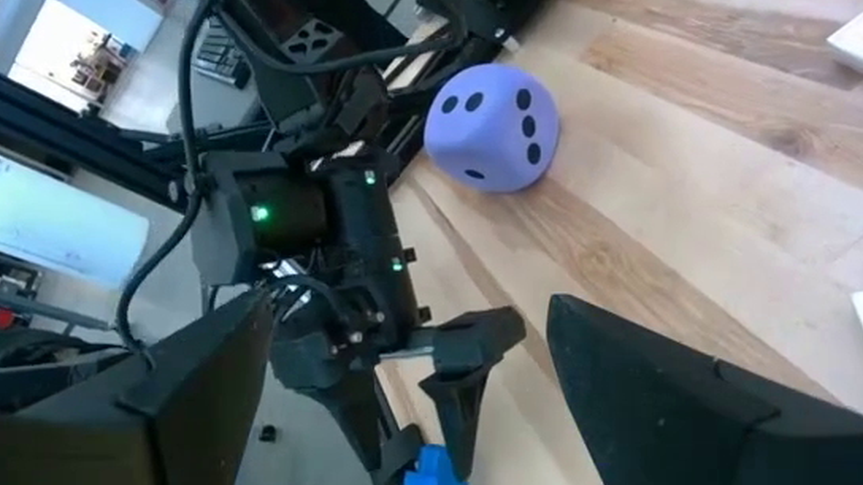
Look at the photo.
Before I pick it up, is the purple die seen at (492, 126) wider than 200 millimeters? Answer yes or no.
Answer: No.
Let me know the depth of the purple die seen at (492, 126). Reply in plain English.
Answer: The depth is 385 millimeters.
